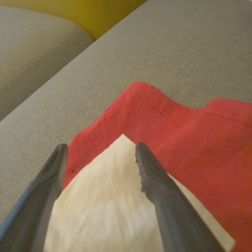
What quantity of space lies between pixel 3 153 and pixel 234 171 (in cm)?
24.6

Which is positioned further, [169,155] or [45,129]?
[45,129]

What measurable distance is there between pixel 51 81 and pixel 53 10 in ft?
1.32

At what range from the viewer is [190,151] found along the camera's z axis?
0.501ft

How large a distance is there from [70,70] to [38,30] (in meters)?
0.28

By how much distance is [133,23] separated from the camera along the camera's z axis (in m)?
0.33

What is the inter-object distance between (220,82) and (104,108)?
13.3 cm

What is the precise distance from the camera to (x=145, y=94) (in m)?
0.19

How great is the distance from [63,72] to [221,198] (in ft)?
0.90

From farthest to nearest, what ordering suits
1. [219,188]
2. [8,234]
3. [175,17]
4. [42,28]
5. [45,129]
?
[42,28]
[175,17]
[45,129]
[219,188]
[8,234]

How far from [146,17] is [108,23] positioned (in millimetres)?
198

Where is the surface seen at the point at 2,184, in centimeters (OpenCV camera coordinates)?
(-13.6, 6.4, 16.8)

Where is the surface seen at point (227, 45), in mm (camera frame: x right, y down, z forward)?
(130, -103, 241)

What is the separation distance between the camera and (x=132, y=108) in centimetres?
18.1

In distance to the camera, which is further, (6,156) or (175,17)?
(175,17)

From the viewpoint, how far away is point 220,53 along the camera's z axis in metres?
0.23

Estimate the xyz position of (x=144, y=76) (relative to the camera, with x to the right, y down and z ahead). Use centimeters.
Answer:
(2.3, -6.3, 22.8)

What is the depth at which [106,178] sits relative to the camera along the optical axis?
0.15m

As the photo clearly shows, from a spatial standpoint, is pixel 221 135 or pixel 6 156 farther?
pixel 6 156

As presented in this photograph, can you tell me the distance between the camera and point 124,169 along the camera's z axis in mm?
148

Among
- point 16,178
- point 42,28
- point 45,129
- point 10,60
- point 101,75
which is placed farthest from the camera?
point 42,28

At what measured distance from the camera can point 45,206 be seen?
0.06 meters

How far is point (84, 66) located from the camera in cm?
27.2
